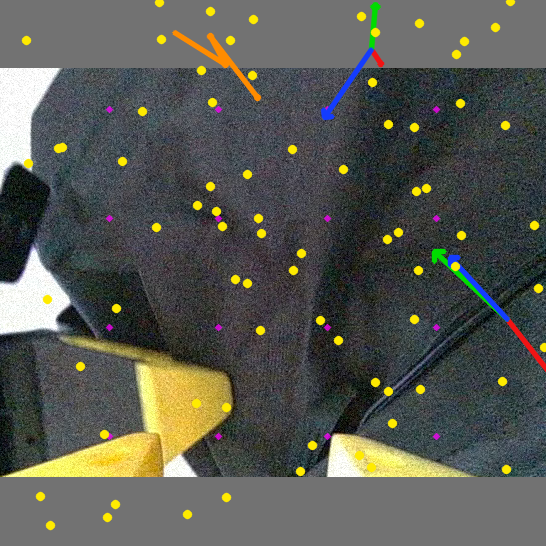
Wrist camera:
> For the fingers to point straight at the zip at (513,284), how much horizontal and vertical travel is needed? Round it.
right by 7 cm / up by 2 cm
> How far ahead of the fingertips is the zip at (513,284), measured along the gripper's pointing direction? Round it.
4 cm
